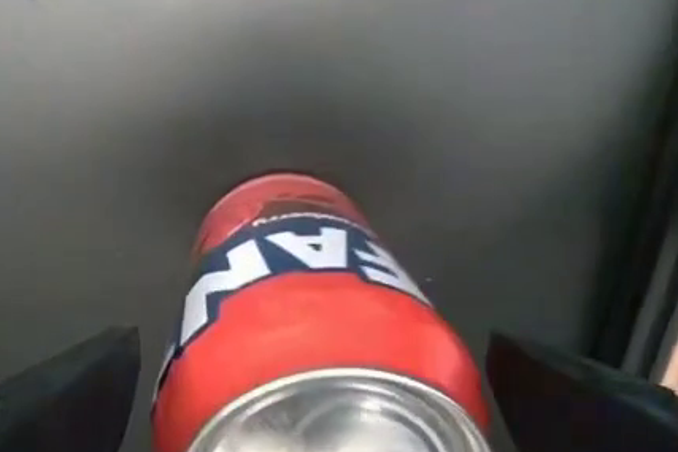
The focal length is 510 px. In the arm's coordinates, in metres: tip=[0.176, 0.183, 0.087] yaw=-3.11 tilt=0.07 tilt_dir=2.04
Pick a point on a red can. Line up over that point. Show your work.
Red can: pixel (304, 322)
Spot straight below the gripper: (316, 340)
Offset right in the picture ≈ -0.006 m
Offset up in the picture ≈ 0.014 m
Picture right, in the arm's axes = (cos(yaw), sin(yaw)) = (cos(-3.11), sin(-3.11)) = (-1.000, -0.032)
Picture up, in the arm's axes = (-sin(yaw), cos(yaw)) = (0.032, -1.000)
Move = offset right * picture right + offset up * picture up = -0.006 * (-1.000, -0.032) + 0.014 * (0.032, -1.000) = (0.006, -0.014) m
Target = tip + move = (0.176, 0.183) + (0.006, -0.014) = (0.182, 0.169) m
Length of the move = sqrt(0.006^2 + (-0.014)^2) = 0.015 m
Already lined up (within 0.02 m)? 0.015 < 0.02, so yes
